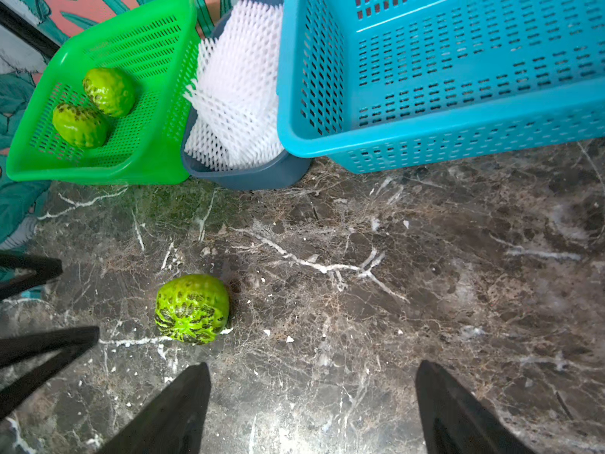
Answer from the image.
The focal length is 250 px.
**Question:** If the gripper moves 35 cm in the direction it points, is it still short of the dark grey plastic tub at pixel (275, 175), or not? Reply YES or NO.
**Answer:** NO

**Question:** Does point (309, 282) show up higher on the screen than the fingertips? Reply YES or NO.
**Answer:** YES

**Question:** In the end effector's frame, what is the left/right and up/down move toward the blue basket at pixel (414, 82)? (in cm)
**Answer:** right 11.7 cm, then up 10.1 cm

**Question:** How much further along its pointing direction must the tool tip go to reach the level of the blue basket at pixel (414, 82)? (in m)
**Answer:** 0.267 m

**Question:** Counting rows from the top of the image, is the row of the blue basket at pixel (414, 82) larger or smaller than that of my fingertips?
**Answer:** smaller

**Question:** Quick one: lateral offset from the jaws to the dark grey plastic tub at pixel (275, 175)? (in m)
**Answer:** left 0.038 m

